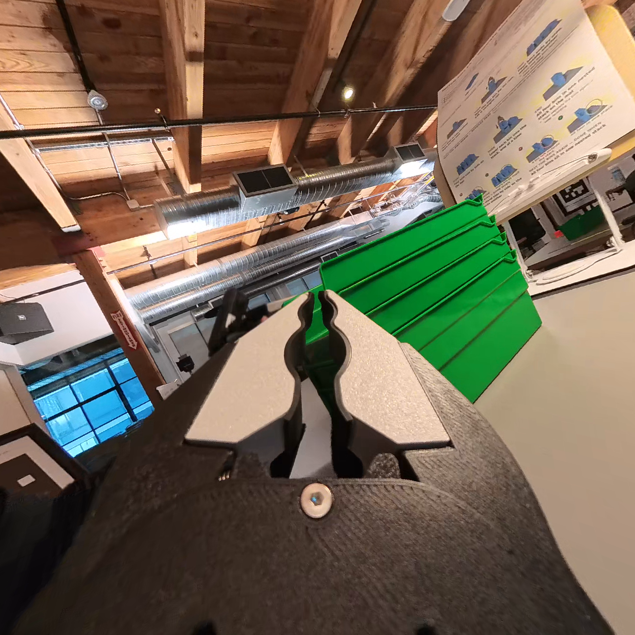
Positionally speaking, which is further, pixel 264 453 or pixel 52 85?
pixel 52 85

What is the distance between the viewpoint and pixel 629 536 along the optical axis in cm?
10.9

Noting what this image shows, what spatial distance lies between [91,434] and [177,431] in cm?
662.6

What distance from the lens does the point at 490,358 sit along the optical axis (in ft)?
0.92

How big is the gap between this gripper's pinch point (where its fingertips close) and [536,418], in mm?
192

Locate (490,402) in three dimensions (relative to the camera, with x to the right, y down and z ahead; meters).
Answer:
(0.160, 0.078, 0.247)

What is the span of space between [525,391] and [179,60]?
2806 millimetres

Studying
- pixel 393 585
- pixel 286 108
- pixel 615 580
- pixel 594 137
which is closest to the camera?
pixel 393 585

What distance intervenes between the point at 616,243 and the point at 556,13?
394 mm

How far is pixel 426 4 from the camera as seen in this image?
2.66 m

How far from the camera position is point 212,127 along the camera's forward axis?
9.376 ft

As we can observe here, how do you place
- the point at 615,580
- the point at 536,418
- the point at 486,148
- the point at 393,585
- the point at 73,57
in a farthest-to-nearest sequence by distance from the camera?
1. the point at 73,57
2. the point at 486,148
3. the point at 536,418
4. the point at 615,580
5. the point at 393,585

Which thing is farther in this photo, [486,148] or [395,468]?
[486,148]

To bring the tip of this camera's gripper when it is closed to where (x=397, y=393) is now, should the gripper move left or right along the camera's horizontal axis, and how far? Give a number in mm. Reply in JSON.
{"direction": "right", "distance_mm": 25}

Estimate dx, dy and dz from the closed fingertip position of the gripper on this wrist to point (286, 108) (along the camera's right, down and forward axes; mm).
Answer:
(-353, -2378, 2904)

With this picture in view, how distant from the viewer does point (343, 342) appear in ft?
0.32

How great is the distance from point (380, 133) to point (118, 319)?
188.70 inches

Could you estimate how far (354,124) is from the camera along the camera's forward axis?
379.6cm

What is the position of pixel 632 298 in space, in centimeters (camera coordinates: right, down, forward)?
(33.9, -2.0, 28.7)

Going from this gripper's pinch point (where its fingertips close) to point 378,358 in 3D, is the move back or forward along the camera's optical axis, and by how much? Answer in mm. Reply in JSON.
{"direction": "back", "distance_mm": 63}

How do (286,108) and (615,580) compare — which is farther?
(286,108)

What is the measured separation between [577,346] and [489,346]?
0.07 m

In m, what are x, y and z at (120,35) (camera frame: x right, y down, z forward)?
(-1.372, -1.966, 1.860)

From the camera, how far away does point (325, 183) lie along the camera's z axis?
3505 millimetres

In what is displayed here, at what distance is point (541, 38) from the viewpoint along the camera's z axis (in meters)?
0.46

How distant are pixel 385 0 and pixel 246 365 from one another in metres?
4.04

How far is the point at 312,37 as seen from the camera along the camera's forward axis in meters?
2.41
